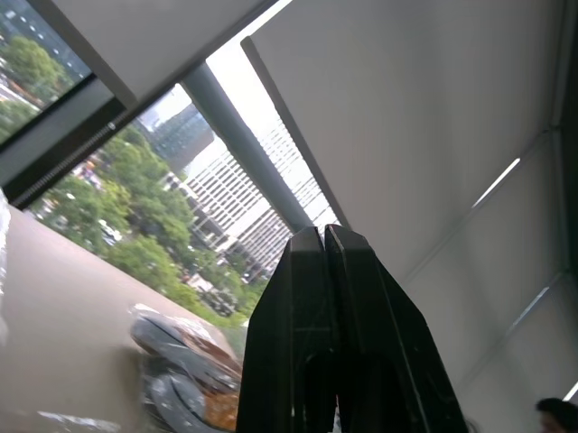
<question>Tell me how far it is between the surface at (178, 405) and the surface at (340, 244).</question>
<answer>331 mm</answer>
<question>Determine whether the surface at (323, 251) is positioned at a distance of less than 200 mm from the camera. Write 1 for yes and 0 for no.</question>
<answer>1</answer>
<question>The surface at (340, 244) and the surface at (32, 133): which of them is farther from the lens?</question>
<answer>the surface at (32, 133)</answer>
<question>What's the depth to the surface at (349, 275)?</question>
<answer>68 mm</answer>
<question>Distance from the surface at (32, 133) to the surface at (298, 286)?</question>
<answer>928 mm</answer>
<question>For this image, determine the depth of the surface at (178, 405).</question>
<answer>334 mm</answer>
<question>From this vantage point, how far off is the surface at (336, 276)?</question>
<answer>72 mm</answer>
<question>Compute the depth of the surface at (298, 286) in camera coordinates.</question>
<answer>68 mm</answer>
